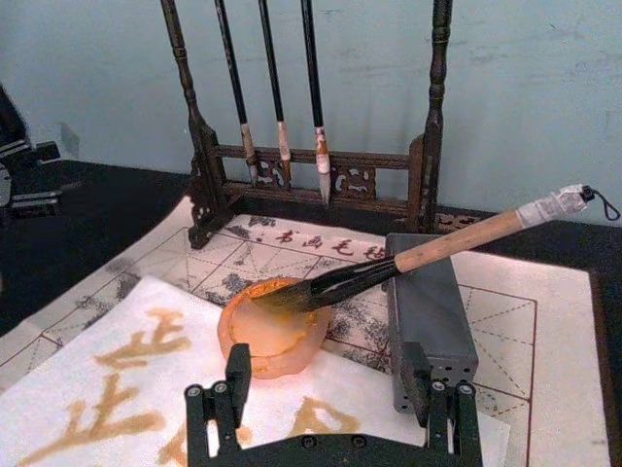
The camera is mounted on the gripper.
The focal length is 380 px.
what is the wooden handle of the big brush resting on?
the grey block

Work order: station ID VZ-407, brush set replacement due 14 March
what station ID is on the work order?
VZ-407

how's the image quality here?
a bit soft and grainy

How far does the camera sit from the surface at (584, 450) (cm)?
22.0 centimetres.

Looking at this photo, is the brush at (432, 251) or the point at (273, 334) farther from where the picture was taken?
The point at (273, 334).

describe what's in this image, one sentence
A gripper faces a calligraphy setup with a large brush resting across an orange bowl and a grey block, a dark wooden rack of hanging brushes behind, and white paper with yellowish-brown characters in front.

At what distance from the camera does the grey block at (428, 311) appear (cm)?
24.0 centimetres.

